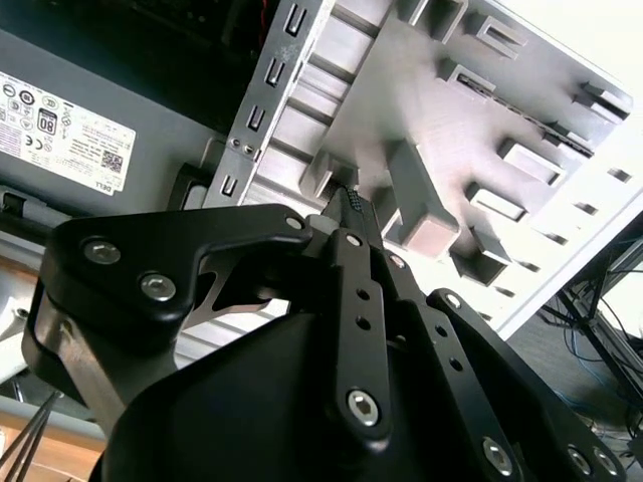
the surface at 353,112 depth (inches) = 13.3
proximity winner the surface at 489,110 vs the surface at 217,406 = surface at 217,406
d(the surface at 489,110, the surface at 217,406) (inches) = 13.4
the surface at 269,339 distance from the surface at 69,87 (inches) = 7.1
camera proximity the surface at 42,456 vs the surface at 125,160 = surface at 125,160
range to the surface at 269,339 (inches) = 3.2
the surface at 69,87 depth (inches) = 7.4
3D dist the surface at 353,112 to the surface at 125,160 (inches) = 7.7
